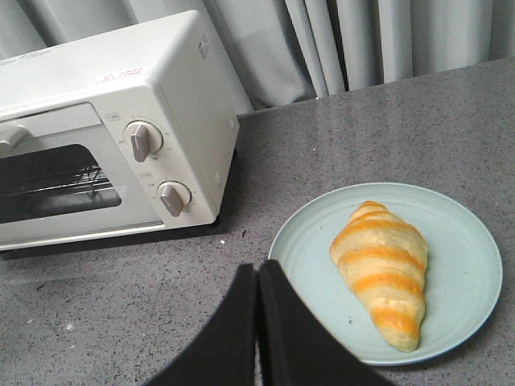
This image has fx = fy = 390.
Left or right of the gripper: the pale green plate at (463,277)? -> Looks like right.
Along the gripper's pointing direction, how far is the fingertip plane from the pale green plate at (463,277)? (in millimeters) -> Approx. 194 millimeters.
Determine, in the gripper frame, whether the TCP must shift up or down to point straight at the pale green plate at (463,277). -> It's down in the gripper's frame.
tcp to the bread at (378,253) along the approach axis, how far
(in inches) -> Around 7.7 inches to go.
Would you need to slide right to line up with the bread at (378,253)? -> yes
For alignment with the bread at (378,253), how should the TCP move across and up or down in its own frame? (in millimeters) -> The gripper should go 103 millimeters to the right and 103 millimeters down.
